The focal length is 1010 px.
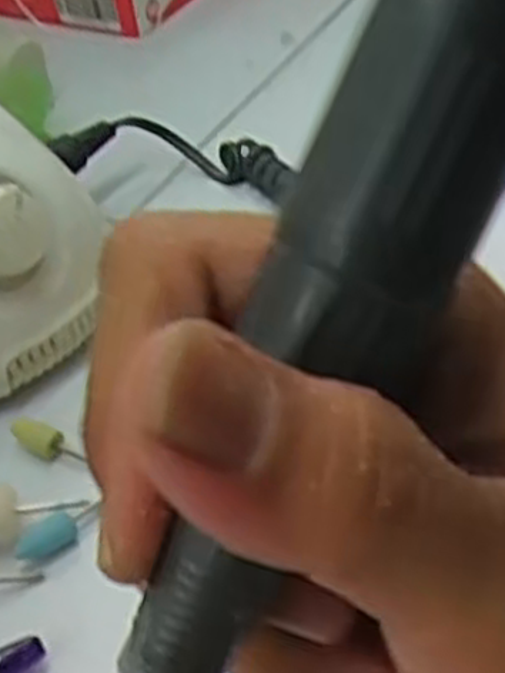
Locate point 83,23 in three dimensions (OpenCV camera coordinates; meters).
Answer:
(-0.091, -0.170, 0.593)

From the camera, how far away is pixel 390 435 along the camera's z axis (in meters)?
0.12

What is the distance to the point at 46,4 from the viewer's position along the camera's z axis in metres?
0.60

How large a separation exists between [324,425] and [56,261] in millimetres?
248

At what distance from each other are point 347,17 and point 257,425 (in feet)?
1.40

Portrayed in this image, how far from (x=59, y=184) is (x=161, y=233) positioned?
22.2 cm

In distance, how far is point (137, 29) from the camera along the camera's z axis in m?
0.58

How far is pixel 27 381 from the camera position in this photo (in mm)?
355

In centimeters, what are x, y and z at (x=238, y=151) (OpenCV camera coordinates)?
(-0.5, -7.7, 44.7)

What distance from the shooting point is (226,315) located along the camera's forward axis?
0.15 meters

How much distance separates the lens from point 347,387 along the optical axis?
5.10 inches

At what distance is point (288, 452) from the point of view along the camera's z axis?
11.9cm

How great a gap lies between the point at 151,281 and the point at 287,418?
0.132 feet

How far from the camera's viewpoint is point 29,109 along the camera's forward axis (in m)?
0.50

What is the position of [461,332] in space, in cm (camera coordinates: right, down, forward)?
(3.3, 0.0, 15.9)

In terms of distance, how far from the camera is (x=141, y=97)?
0.57 metres

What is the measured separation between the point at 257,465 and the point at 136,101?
1.570 ft
